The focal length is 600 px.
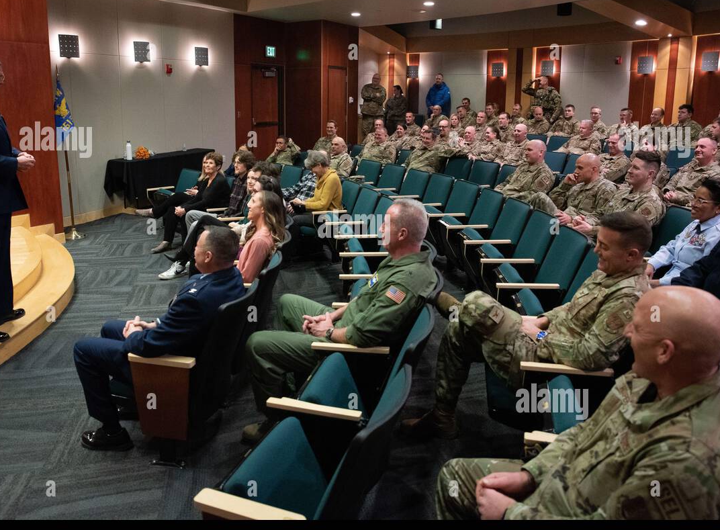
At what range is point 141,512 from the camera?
2227 millimetres

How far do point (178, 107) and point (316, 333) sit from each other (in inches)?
294

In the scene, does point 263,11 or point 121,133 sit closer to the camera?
point 121,133

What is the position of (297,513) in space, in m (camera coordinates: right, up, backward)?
(-0.17, -0.65, -1.57)

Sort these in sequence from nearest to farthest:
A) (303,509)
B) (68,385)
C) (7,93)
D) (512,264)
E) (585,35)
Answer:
(303,509) → (68,385) → (512,264) → (7,93) → (585,35)

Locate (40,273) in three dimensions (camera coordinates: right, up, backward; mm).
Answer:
(-2547, -69, -4725)

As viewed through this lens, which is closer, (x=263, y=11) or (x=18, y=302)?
(x=18, y=302)

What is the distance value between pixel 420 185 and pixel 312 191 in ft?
3.51

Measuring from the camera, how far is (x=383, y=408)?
5.15ft

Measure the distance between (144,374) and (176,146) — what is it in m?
7.47

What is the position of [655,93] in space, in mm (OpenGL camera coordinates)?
(5826, 3383, -11789)

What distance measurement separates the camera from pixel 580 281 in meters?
3.00

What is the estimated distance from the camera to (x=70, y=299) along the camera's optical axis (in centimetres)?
452

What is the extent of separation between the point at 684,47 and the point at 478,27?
4.42 metres

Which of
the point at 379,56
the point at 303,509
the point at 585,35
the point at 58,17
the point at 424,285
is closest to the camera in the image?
the point at 303,509

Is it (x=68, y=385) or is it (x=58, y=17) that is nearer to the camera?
(x=68, y=385)

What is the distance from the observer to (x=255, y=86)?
1078cm

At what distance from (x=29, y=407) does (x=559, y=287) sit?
2802 millimetres

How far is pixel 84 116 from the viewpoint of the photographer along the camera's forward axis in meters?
7.67

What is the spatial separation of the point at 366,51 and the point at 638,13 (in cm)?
614

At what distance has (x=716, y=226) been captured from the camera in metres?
3.17

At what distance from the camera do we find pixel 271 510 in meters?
1.43

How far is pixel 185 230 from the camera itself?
5.83 m
